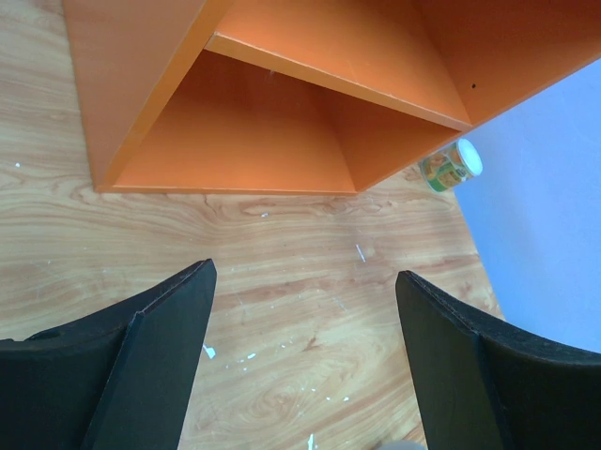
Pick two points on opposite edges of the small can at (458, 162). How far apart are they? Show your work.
Actual size ≈ 10.5 cm
Edge pixels: (426, 178), (477, 153)
Size in the image = √((477 - 426)² + (178 - 153)²) = 57 px
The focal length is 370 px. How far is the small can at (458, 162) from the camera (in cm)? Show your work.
Distance from the camera = focal length · actual size / size in the image = 370 · 10.5 / 57 = 68.2 cm
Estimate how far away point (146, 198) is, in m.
0.327
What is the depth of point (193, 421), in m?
0.285
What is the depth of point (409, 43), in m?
0.364
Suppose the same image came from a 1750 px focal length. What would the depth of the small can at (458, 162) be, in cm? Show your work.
Distance from the camera = focal length · actual size / size in the image = 1750 · 10.5 / 57 = 322.4 cm
